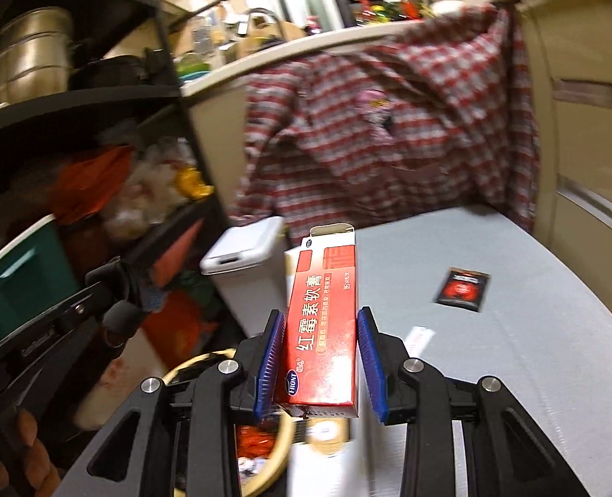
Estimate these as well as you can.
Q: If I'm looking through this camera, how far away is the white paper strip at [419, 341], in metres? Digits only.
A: 0.305
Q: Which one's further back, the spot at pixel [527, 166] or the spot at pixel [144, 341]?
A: spot at pixel [144, 341]
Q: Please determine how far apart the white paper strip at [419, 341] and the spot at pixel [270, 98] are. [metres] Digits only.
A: 0.665
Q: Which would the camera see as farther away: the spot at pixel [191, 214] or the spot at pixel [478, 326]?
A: spot at pixel [191, 214]
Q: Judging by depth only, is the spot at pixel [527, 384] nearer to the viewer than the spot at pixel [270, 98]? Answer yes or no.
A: Yes.
